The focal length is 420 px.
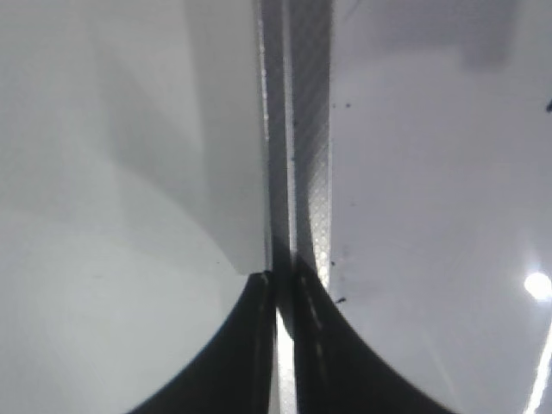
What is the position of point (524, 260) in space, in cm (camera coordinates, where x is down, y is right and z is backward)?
(2.3, 8.6, -14.8)

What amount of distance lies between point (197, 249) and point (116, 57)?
60 mm

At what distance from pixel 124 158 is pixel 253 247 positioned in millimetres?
47

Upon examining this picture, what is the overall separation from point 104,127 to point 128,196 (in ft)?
0.070

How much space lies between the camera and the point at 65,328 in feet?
0.467

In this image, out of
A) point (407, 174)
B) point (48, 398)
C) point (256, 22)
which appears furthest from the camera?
point (48, 398)

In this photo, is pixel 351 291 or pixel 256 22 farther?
pixel 351 291

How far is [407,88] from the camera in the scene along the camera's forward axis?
11.7cm

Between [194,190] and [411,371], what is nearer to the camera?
[194,190]

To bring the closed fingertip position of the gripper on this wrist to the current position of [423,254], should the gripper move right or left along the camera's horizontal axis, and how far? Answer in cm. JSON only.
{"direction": "right", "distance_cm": 4.6}

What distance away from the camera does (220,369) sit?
73 mm

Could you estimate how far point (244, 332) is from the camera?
85 mm

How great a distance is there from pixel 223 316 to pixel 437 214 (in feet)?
0.258

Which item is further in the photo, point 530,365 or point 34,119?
point 530,365

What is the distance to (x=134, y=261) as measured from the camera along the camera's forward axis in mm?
135

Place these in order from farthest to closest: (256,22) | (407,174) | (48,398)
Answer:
(48,398) > (407,174) > (256,22)

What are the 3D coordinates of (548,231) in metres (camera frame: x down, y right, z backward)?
(0.013, 0.092, -0.144)

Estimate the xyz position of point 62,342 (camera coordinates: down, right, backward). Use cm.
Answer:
(5.1, -7.2, -14.5)

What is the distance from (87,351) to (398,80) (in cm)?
13.4

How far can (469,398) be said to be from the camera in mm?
175

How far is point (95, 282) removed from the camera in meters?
0.136

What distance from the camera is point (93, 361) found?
15.0 centimetres

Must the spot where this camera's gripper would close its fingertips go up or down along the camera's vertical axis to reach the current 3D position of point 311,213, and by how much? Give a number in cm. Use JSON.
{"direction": "up", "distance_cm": 2.9}

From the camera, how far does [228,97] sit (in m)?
0.115

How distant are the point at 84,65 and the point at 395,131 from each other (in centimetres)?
8.5

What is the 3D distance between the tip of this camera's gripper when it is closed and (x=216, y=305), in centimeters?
3.4

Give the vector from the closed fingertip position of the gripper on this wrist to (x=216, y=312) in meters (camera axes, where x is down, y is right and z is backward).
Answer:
(0.006, -0.023, -0.026)
